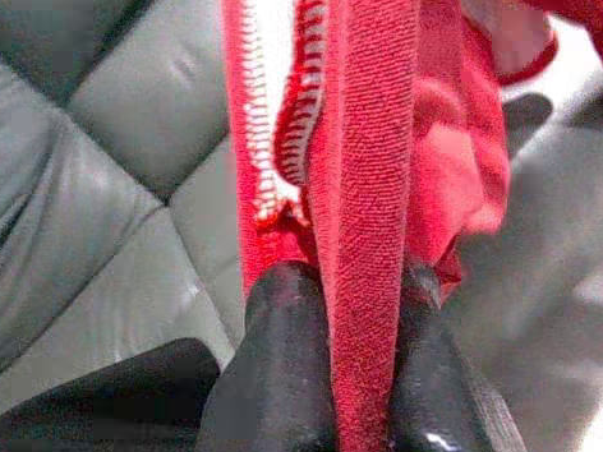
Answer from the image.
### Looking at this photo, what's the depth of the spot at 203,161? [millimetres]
roughly 845 millimetres

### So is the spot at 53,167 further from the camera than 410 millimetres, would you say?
yes

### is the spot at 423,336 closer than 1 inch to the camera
no

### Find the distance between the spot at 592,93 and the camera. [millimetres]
roughly 469 millimetres

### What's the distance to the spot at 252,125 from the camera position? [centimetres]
roughly 11.0 centimetres

